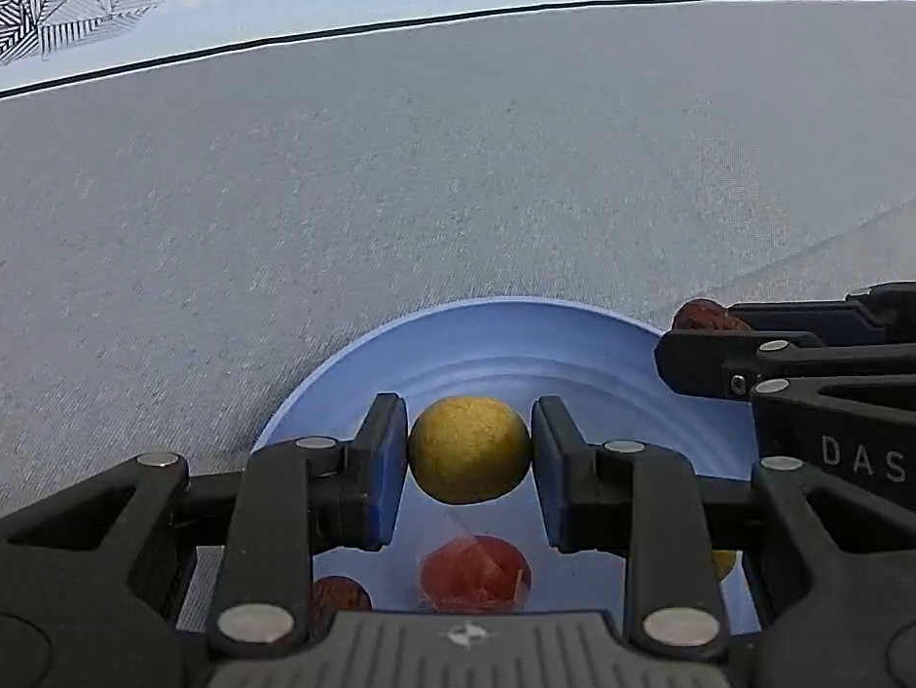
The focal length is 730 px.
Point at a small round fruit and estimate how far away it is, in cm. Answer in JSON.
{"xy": [470, 445], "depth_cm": 13.4}
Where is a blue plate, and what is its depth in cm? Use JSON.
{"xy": [507, 349], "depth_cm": 25.5}
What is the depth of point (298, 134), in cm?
31.8
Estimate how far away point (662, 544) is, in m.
0.07
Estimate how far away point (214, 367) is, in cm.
24.0
